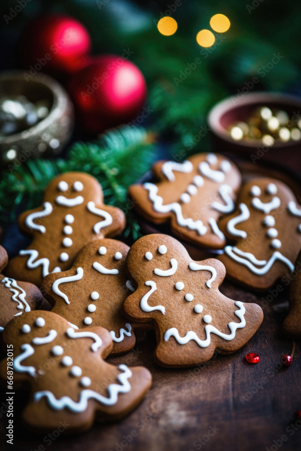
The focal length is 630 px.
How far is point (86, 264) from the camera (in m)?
0.395
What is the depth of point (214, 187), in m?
0.448
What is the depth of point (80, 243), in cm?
41.5
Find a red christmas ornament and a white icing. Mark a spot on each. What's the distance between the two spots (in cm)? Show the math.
Red christmas ornament: pixel (108, 93), depth ~ 50.4 cm
White icing: pixel (88, 394), depth ~ 33.8 cm
Offset in the image plane ~ 19.7 cm
Depth offset = 50.4 - 33.8 = 16.6 cm
Total distance = sqrt(offset in the image plane**2 + depth offset**2) = sqrt(19.7**2 + 16.6**2) = 25.8 cm
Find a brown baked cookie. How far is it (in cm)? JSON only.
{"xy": [186, 302], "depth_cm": 37.7}
